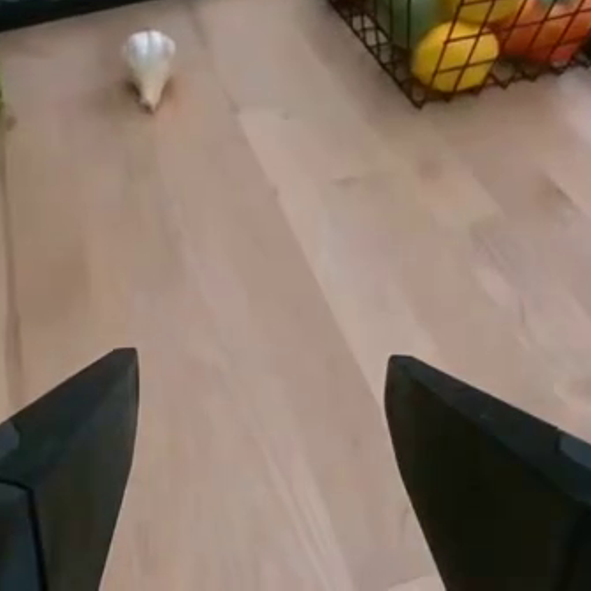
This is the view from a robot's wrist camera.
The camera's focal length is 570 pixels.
- I'm wondering whether the lemon at pixel <456, 50> is less wide than 2.4 centimeters.
= No.
- Estimate the real-world distance between the lemon at pixel <456, 50> and the white garlic bulb at pixel <150, 46>. [centimeters] Leave out the unit.
= 23.8
